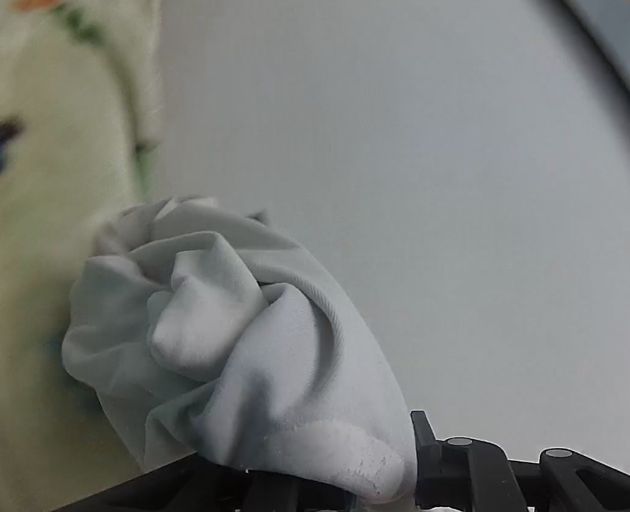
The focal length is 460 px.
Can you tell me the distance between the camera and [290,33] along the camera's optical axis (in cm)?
65.0

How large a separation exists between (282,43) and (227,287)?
25.05 inches

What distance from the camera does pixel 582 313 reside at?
43.8cm

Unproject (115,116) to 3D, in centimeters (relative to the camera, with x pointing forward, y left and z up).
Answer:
(26.6, 13.1, 9.2)

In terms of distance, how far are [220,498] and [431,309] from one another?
0.423 meters

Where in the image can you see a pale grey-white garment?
(234, 340)

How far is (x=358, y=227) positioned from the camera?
1.710 ft

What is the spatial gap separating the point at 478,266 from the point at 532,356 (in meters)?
0.116

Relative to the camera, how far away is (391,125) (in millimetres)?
557

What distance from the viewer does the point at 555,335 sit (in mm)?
437

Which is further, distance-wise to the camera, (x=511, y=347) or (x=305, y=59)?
(x=305, y=59)

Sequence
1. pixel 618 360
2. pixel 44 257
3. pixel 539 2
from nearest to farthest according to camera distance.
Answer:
pixel 44 257 → pixel 618 360 → pixel 539 2

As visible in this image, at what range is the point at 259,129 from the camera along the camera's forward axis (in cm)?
59.6

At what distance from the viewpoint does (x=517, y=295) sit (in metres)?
0.459

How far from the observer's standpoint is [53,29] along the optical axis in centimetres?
24.3

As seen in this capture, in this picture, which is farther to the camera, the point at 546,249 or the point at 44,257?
the point at 546,249

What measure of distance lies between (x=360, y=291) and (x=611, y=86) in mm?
467

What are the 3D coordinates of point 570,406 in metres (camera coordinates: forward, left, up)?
(0.410, -0.270, -0.157)

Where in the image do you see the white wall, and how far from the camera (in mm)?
(380, 133), 556 mm
